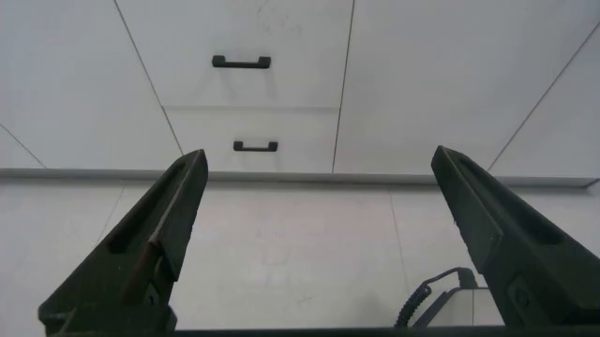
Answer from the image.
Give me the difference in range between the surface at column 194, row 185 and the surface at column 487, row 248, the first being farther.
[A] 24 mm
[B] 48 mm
[A] 24 mm

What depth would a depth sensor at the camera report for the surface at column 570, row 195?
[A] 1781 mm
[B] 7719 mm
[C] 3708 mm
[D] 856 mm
[D] 856 mm

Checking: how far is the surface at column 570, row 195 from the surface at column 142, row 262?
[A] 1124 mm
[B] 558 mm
[A] 1124 mm

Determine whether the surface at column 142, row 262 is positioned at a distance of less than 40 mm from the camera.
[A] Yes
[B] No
[B] No

